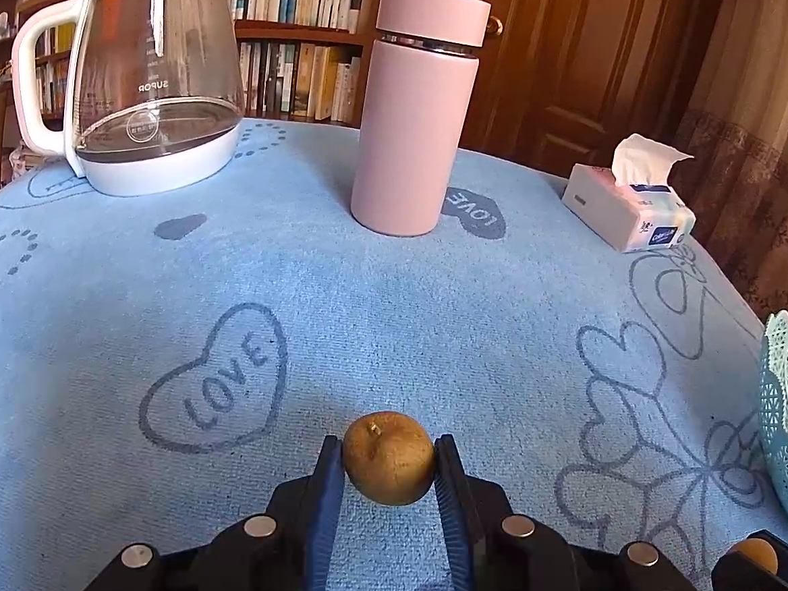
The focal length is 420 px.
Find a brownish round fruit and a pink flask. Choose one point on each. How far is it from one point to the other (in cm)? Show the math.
Brownish round fruit: pixel (386, 448), depth ≈ 10.8 cm
Pink flask: pixel (424, 62), depth ≈ 18.8 cm
Offset across the image ≈ 18.1 cm
Depth offset = 18.8 − 10.8 = 8.0 cm
Straight-line distance = √(offset across the image² + depth offset²) = √(18.1² + 8.0²) = 19.8 cm
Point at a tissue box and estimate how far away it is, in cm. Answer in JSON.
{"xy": [630, 217], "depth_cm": 30.3}
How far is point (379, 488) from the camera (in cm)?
10.9
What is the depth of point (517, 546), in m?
0.07
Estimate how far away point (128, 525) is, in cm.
11.2
